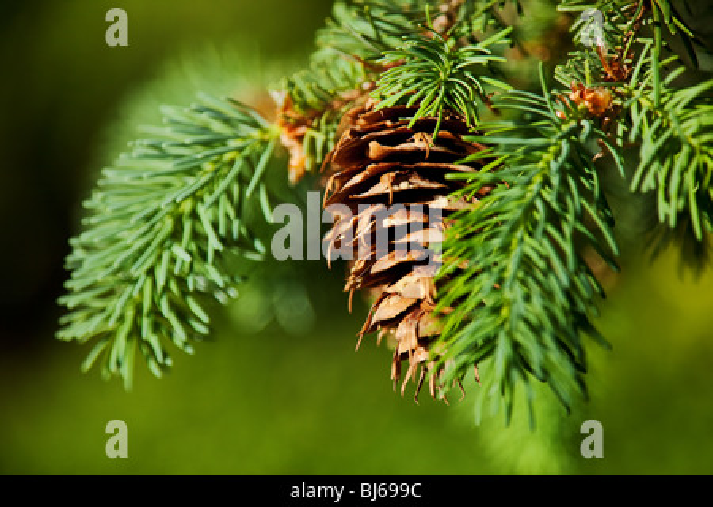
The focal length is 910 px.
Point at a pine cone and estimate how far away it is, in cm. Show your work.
Pixel: (414, 224)
Endpoints: (395, 106), (401, 392)
Size in pixels = sqrt((401 - 395)^2 + (392 - 106)^2) = 286 px
Physical size: about 7.0 cm
Depth = focal length * physical size / size in pixels = 910 * 7.0 / 286 = 22.3 cm
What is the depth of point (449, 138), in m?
0.229
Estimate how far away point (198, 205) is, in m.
0.253
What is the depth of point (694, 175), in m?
0.207
